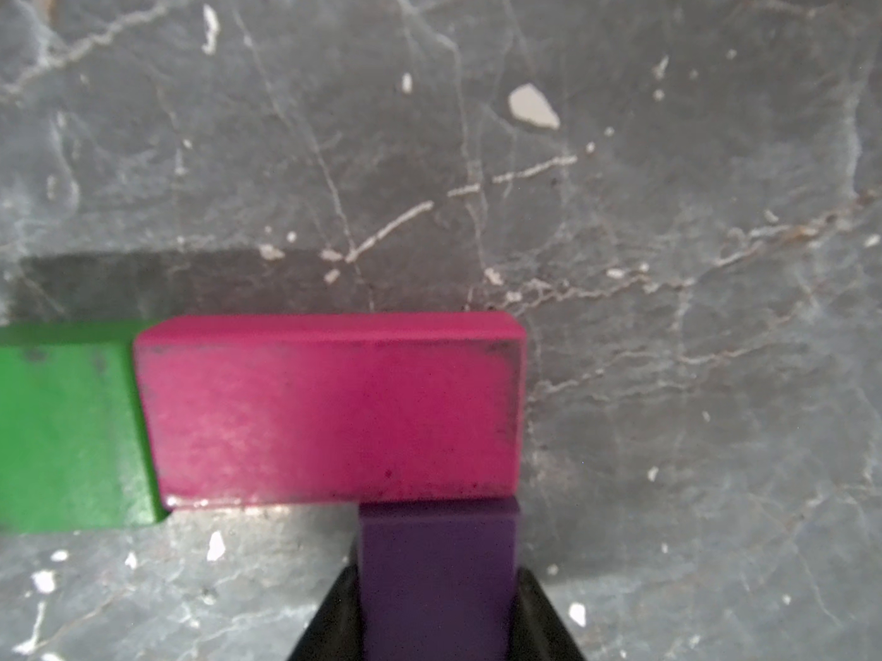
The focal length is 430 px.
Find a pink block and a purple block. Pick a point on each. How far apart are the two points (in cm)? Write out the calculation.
Pink block: pixel (369, 407), depth ≈ 6.8 cm
Purple block: pixel (436, 549), depth ≈ 7.6 cm
Difference in the image plane ≈ 2.7 cm
Depth difference = 7.6 − 6.8 = 0.8 cm
Total distance = √(difference in the image plane² + depth difference²) = √(2.7² + 0.8²) = 2.8 cm
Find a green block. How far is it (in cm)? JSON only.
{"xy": [36, 386], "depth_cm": 6.3}
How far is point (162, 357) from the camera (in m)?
0.064
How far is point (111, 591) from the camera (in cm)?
9.1
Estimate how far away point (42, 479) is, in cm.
6.7
